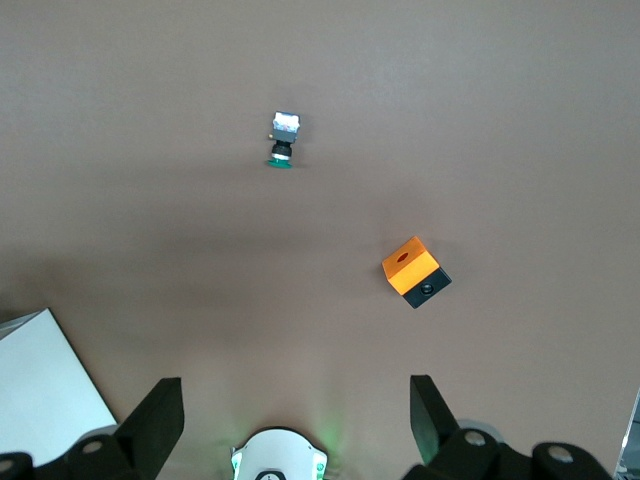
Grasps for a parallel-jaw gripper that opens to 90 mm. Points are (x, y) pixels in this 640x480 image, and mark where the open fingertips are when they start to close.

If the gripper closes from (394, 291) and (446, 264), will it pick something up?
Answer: Yes

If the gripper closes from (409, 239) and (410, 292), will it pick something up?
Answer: No

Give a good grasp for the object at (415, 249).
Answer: [[393, 291], [440, 255]]

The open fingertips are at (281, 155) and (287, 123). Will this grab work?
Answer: No

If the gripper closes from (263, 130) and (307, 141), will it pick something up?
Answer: Yes

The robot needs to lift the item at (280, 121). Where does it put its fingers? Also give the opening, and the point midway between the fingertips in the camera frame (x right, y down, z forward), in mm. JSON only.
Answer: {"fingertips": [[267, 137], [303, 142]], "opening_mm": 54, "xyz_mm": [-55, -152, 576]}

